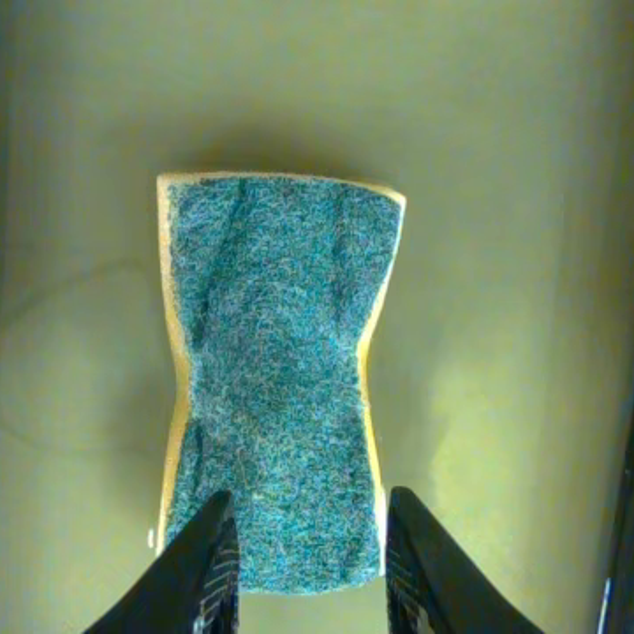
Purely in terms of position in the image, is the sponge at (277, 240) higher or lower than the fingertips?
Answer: Higher.
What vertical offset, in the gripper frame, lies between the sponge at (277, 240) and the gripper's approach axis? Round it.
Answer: Up by 0.03 metres.
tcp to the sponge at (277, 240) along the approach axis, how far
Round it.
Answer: 0.04 metres.
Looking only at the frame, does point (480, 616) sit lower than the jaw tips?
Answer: Yes.
